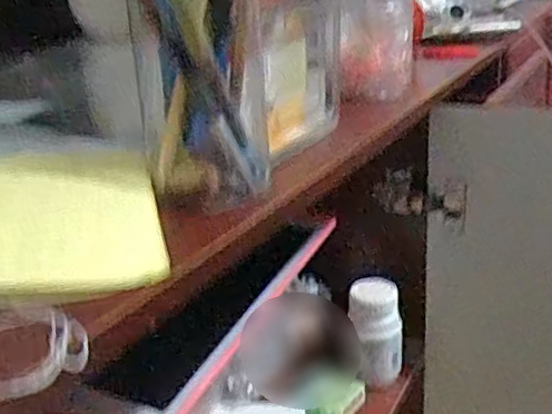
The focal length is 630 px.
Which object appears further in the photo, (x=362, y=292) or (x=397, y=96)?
(x=362, y=292)

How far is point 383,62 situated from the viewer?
572mm

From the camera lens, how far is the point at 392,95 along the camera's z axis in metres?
0.586

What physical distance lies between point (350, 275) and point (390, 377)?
0.394 feet

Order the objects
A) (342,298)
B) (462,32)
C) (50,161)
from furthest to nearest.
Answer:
(462,32) → (342,298) → (50,161)

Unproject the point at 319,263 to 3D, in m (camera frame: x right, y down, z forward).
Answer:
(0.049, 0.063, 0.708)

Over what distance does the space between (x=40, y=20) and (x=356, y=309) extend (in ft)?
1.291

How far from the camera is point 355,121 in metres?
0.580

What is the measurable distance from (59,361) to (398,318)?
493 millimetres

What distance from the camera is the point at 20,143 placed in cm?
41.1

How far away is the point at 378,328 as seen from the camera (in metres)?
0.648

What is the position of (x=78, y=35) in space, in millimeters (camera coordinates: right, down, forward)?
(-136, -119, 438)

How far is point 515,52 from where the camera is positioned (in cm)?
91.9

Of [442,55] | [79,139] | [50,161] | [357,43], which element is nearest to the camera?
[50,161]

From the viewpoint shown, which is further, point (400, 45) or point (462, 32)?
point (462, 32)

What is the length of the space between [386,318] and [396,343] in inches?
1.25

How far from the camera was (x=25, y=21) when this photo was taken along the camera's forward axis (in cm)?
42.8

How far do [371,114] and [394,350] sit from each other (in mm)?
249

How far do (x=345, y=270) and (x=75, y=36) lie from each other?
400 millimetres

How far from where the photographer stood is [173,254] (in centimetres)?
32.7

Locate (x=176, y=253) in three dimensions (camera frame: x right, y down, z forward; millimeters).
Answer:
(-51, 24, 327)

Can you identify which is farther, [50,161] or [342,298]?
[342,298]

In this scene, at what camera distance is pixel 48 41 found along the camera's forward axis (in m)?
0.444
